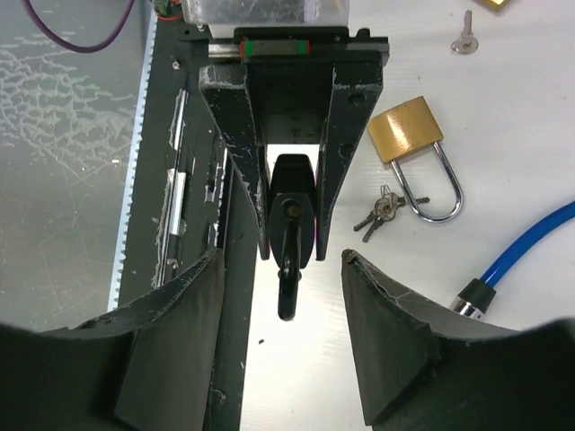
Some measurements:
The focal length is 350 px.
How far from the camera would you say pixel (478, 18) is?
0.328 m
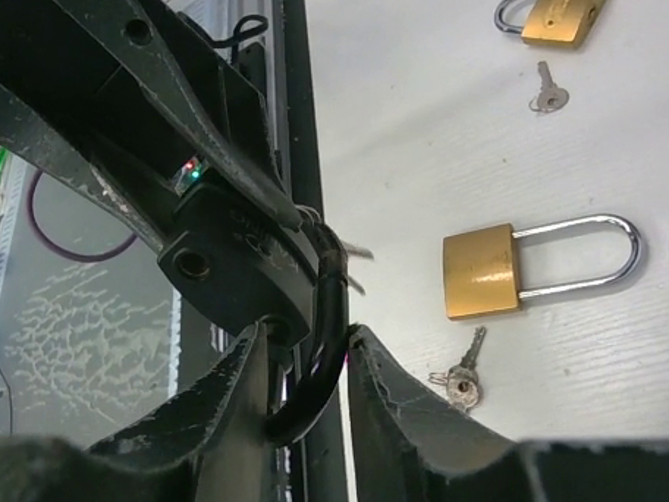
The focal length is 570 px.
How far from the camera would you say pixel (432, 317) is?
0.384 m
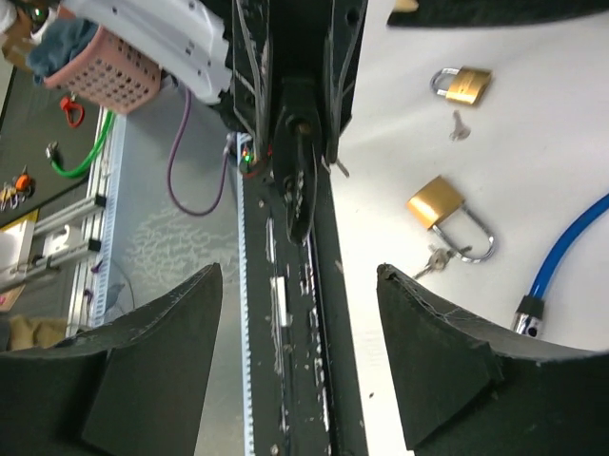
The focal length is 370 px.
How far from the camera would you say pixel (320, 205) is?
0.557 m
